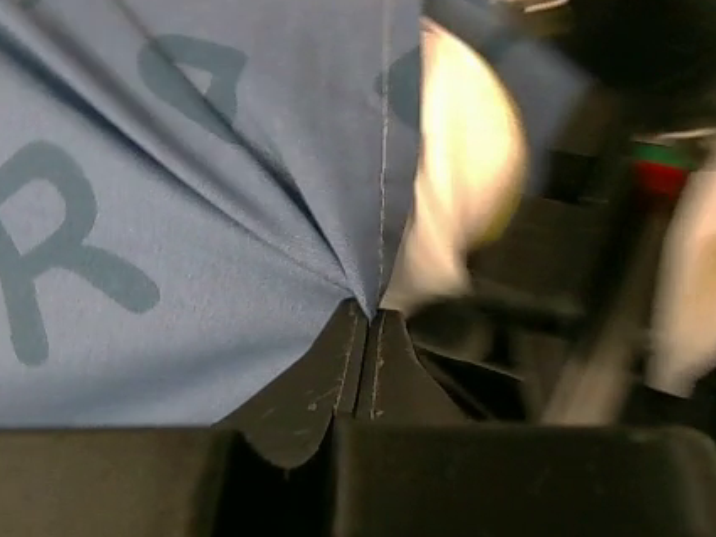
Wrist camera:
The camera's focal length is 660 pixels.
Is distance camera to the pillowcase @ (197,174) smaller than 380 mm? (Y/N)
Answer:
Y
Is distance camera to the surface at (290,285) smaller than 80 mm? (Y/N)
Answer:
N
Is distance camera to the surface at (71,138) smaller than 100 mm? (Y/N)
Answer:
N
